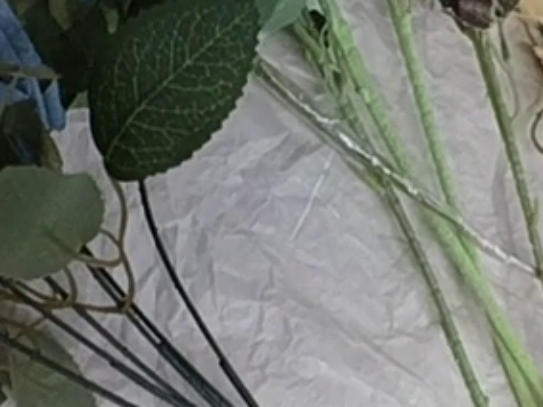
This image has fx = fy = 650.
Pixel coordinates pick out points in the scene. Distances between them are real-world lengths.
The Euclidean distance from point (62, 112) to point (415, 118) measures 18.2cm.
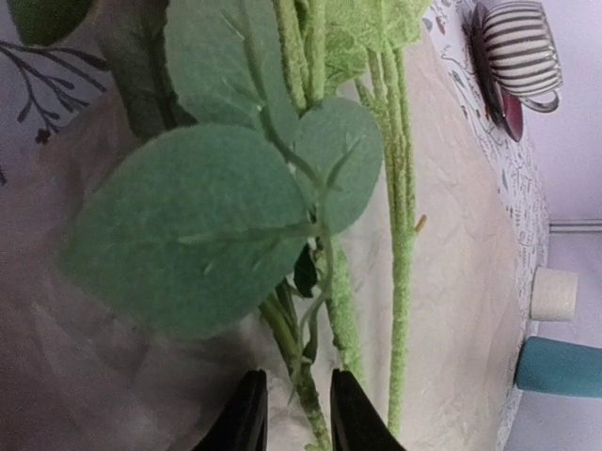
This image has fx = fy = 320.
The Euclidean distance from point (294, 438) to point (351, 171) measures 9.9cm.
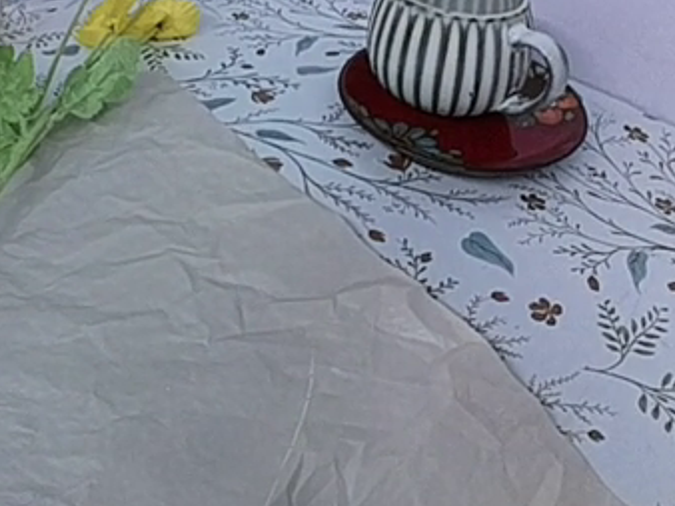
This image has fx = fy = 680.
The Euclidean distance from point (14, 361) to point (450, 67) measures 27.1cm.
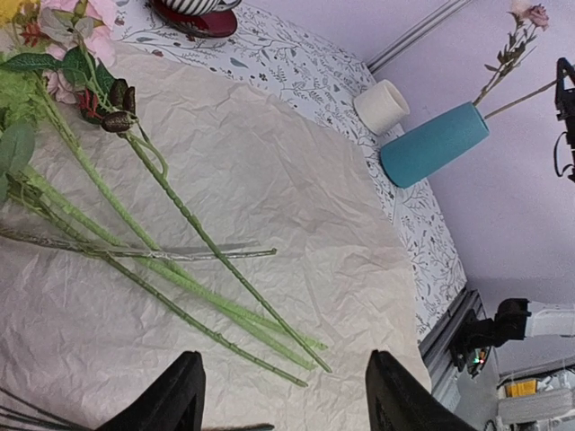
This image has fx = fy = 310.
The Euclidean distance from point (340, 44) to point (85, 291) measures 81.5cm.
